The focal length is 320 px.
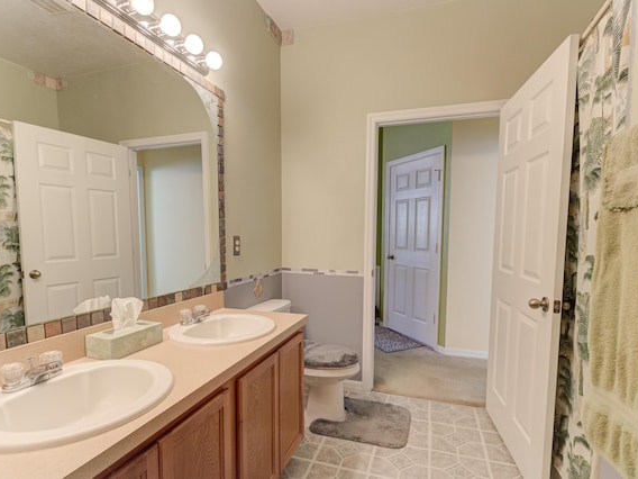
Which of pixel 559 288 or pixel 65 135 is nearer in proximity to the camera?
pixel 65 135

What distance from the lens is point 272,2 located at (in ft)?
6.79

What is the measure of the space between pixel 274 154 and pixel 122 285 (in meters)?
1.43

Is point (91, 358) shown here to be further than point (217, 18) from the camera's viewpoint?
No

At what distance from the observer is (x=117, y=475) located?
0.66 meters

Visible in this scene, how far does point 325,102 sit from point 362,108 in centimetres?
28

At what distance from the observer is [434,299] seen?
10.2ft

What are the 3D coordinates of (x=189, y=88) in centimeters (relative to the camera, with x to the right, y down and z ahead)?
(-63, -73, 155)

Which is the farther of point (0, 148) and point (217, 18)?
point (217, 18)

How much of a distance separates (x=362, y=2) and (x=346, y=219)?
1.42 m

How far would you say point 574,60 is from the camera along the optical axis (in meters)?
1.24

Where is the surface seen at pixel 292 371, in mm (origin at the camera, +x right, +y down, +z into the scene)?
(-121, 613, 1478)

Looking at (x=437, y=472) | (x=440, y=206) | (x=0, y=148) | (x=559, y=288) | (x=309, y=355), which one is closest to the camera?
(x=0, y=148)

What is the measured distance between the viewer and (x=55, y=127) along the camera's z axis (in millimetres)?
1002

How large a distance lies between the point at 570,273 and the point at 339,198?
1.43 meters

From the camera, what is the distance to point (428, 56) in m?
2.08

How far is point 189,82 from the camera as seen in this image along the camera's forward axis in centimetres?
156

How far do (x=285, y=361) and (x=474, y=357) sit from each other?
89.3 inches

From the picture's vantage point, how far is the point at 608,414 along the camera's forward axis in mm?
745

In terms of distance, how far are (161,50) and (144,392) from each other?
138 centimetres

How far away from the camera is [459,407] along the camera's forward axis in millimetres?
2150

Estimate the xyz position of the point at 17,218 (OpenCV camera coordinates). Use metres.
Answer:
(-0.85, -0.06, 0.91)

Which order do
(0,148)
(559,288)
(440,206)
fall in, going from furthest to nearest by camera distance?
(440,206), (559,288), (0,148)
